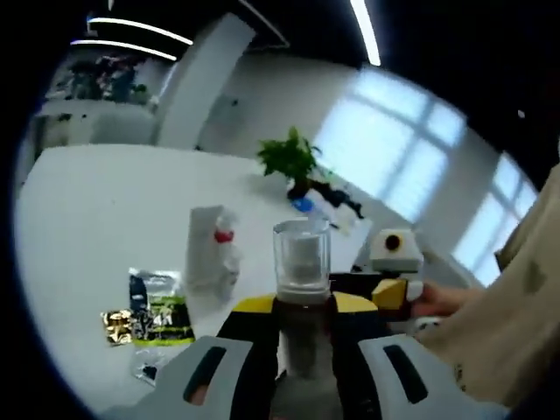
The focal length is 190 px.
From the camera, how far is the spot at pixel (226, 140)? I'd estimate 112.5 in.
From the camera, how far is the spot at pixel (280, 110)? I'd estimate 95.0 in.
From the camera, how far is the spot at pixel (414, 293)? I'd estimate 6.3 in.
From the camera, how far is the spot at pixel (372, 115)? I'd estimate 77.0 in.
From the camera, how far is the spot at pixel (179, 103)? I'd estimate 72.4 in.
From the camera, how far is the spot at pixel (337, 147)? I'd estimate 86.9 in.
